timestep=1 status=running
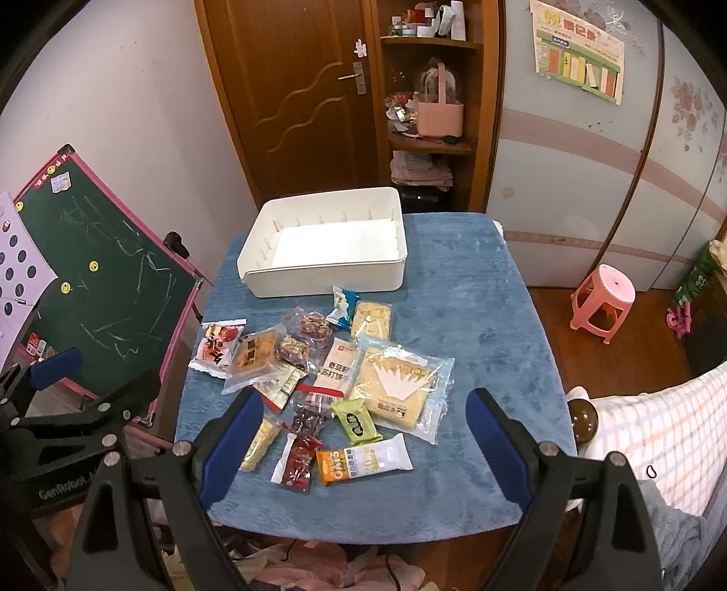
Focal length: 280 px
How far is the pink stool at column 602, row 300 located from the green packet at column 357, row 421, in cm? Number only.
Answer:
126.3
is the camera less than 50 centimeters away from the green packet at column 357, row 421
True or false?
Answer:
True.
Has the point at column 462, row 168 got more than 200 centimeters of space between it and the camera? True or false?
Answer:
False.
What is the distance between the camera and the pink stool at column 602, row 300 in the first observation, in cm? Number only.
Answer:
92.7
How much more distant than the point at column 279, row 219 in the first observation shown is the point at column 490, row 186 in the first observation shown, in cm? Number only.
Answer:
23.9
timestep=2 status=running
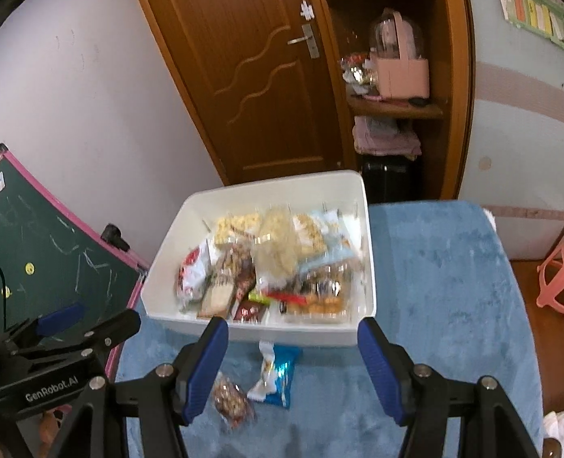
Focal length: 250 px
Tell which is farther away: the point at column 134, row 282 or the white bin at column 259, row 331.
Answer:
point at column 134, row 282
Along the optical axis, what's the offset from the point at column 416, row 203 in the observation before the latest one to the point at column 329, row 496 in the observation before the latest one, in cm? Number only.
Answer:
-89.3
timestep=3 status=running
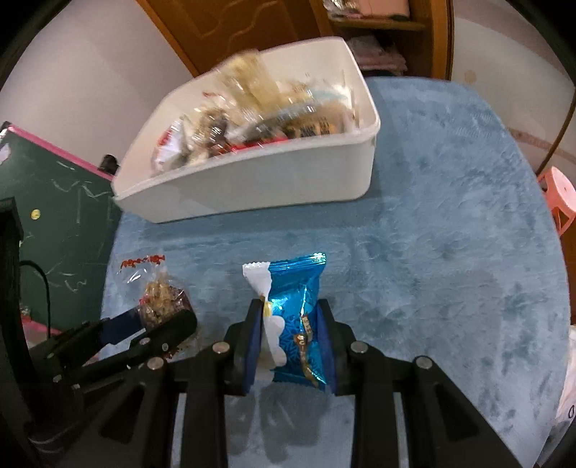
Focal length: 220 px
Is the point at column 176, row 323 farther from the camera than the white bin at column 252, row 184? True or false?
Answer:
False.
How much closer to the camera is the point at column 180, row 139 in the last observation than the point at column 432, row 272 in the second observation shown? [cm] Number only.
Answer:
5.6
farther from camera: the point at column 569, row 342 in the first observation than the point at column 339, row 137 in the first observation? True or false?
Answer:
False.
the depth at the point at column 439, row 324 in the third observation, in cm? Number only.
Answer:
13.6
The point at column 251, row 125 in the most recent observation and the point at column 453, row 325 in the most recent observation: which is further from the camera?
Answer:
point at column 251, row 125 in the most recent observation
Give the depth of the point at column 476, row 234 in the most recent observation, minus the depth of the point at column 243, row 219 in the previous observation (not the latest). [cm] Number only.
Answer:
-29.3
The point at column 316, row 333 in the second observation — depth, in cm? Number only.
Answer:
23.1
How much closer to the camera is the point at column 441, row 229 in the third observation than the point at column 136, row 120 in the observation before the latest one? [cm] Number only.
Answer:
80.6
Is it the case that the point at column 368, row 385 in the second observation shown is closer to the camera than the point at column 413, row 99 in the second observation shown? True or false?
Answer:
True.
